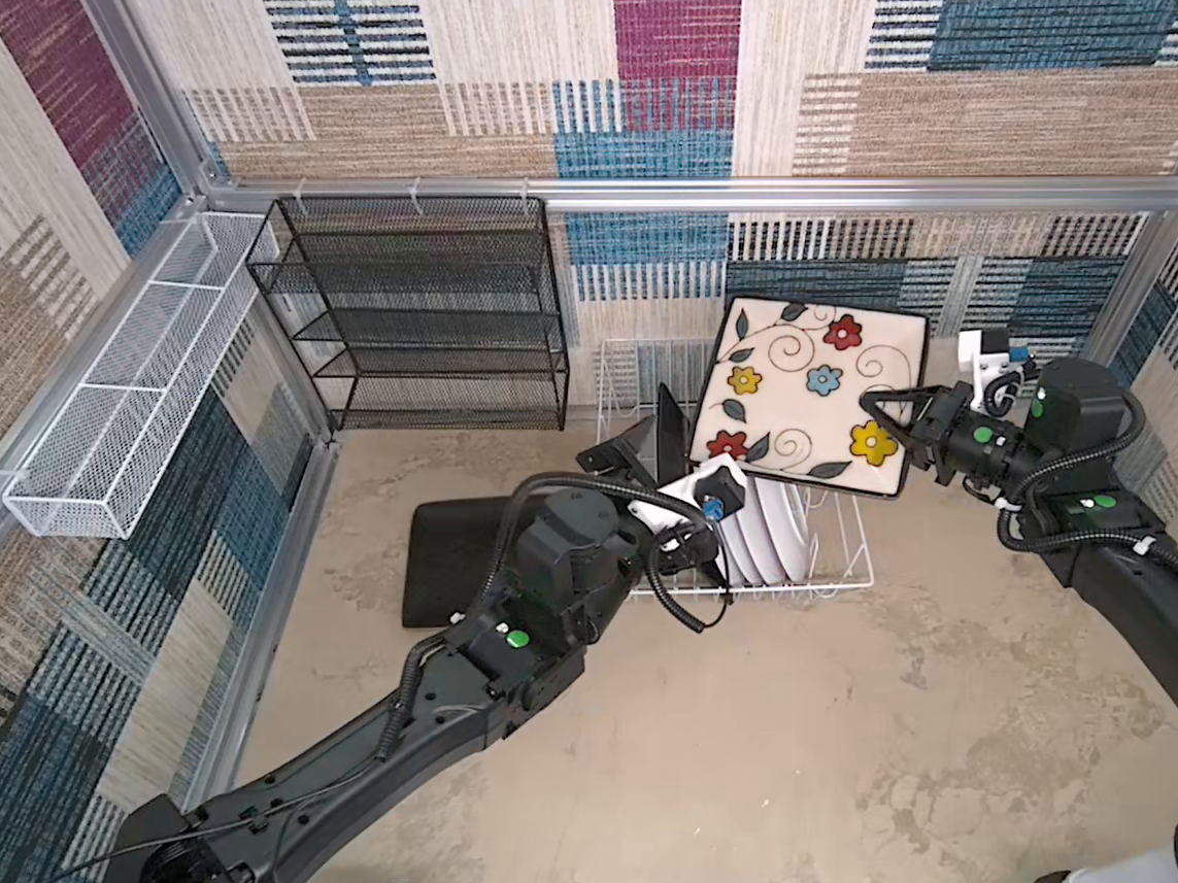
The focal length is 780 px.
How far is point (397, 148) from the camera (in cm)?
92.5
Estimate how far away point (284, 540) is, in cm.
114.5
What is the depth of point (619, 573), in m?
0.609
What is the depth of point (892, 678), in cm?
94.8
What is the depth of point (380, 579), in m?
1.036
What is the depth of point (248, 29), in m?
0.818
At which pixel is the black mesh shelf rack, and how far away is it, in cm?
(416, 312), 111.7 cm
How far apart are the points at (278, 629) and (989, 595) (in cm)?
92.5
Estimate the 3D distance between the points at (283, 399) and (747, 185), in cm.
73.9
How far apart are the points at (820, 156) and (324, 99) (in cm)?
57.7
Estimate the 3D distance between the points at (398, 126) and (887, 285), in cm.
66.9
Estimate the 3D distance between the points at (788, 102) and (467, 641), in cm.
70.6
